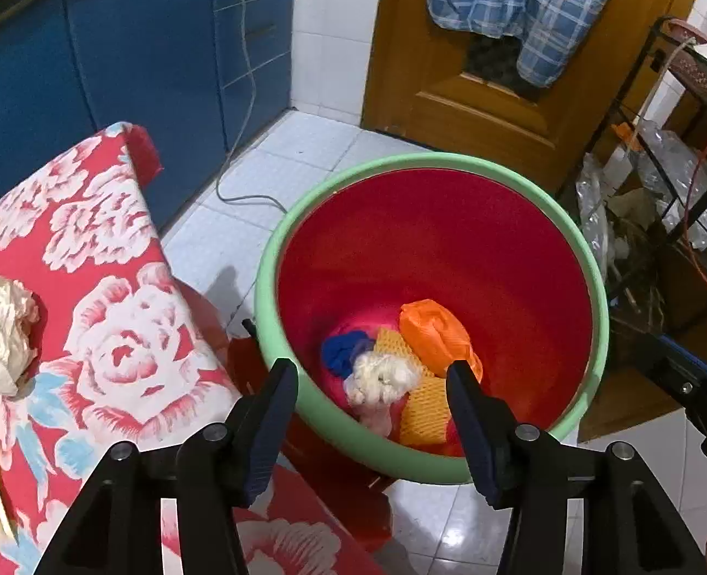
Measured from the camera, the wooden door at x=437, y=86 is 912 millimetres away.
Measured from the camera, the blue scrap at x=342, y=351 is 384 millimetres away.
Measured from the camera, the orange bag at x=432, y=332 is 396 millimetres away.
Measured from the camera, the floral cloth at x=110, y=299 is 155 millimetres away.
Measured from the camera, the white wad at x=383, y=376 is 363 millimetres away.
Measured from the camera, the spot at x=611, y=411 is 557 millimetres away.
